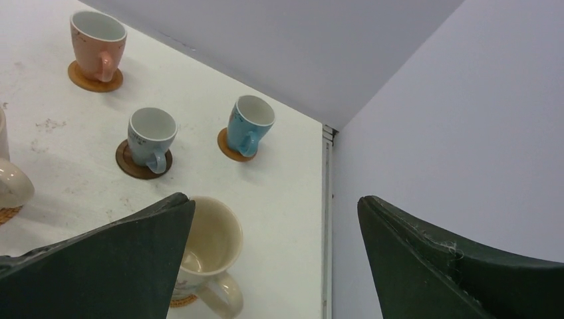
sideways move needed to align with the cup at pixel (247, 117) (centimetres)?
From here, 6.0 cm left.
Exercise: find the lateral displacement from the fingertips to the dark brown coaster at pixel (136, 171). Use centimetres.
Just about 23.3 cm left.
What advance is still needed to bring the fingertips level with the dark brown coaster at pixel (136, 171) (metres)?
0.207 m along the approach axis.
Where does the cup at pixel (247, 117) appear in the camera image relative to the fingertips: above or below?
The cup at pixel (247, 117) appears above the fingertips in the camera image.
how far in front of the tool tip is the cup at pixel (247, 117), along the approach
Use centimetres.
Approx. 35.0 cm.
